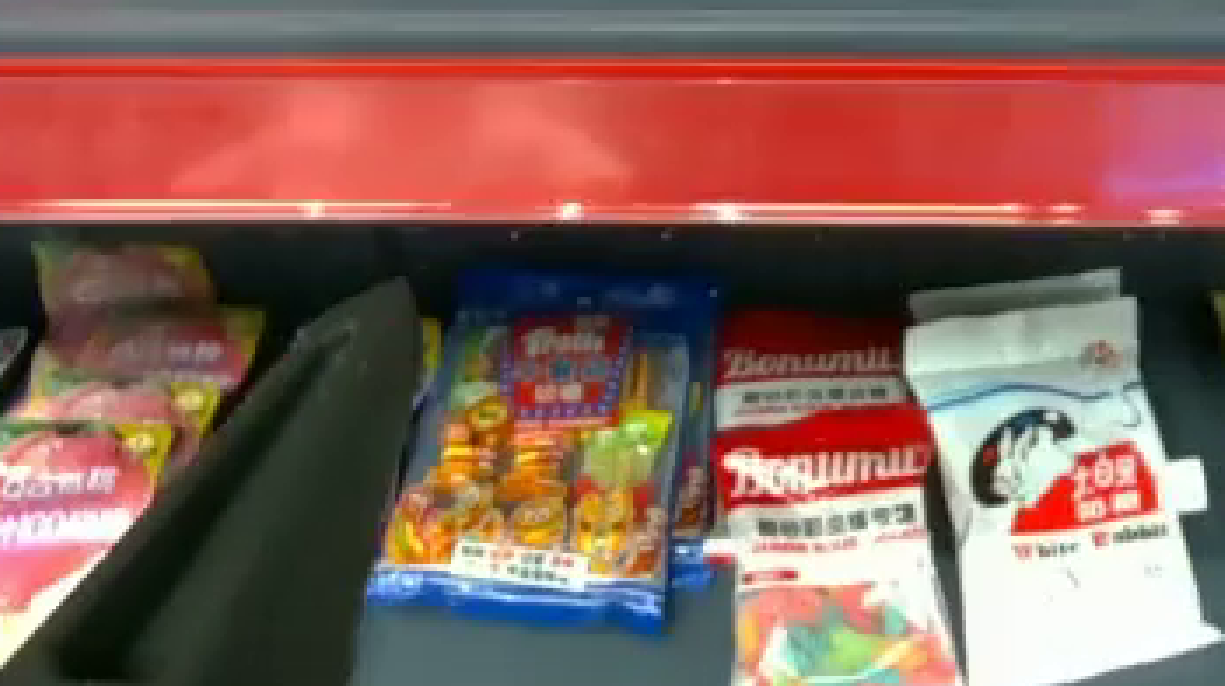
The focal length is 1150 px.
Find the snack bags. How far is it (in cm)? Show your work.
Location: (824, 495)
Edges: (740, 565), (932, 556)
Size in the image = sqrt((932 - 740)^2 + (565 - 556)^2) = 192 px
Actual size ≈ 10.4 cm
Distance = focal length * actual size / size in the image = 1150 * 10.4 / 192 = 62.3 cm
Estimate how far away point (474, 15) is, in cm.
27.8
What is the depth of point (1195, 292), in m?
0.758
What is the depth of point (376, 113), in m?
0.278
